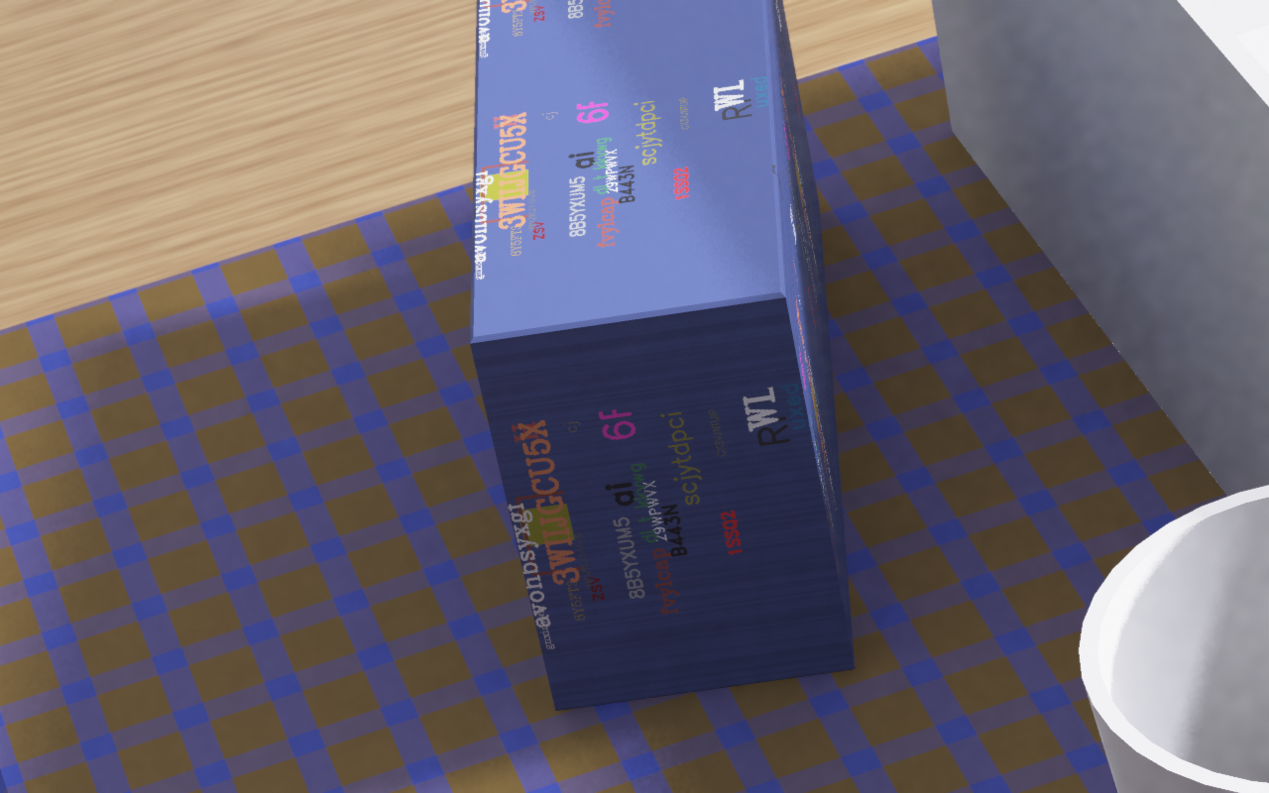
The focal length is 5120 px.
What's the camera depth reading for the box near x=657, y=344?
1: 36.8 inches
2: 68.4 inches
1
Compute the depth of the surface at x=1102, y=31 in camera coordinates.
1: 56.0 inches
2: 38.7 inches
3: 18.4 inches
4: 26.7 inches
2
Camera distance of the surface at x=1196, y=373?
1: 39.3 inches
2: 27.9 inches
1
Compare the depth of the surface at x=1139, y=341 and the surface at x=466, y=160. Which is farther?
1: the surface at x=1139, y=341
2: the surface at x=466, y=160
2
